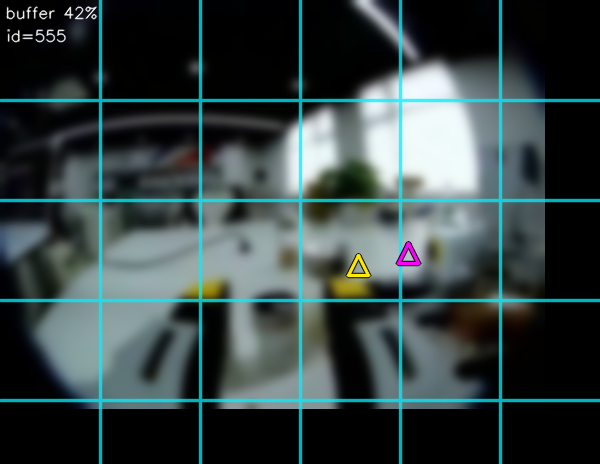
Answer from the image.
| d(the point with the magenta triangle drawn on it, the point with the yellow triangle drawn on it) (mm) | 184 |
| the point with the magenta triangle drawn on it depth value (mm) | 410 |
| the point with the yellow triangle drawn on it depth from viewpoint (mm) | 397 |
